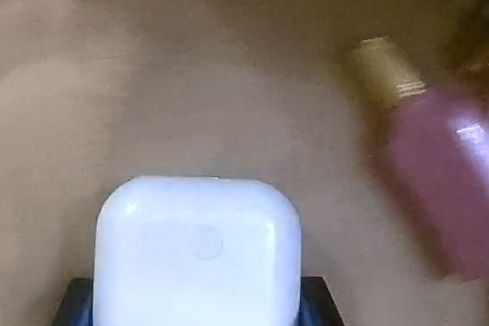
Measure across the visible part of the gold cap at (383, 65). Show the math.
True size: about 1.5 cm
Edge pixels: (370, 38), (402, 101)
Size in pixels = sqrt((402 - 370)^2 + (101 - 38)^2) = 71 px
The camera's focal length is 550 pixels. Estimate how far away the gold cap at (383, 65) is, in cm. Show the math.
Distance from the camera = focal length * true size / size in pixels = 550 * 1.5 / 71 = 11.6 cm
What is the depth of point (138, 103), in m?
0.116
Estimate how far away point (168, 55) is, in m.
0.117
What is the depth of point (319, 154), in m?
0.115
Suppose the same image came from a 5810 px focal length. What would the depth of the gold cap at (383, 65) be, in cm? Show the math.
Distance from the camera = focal length * true size / size in pixels = 5810 * 1.5 / 71 = 122.7 cm
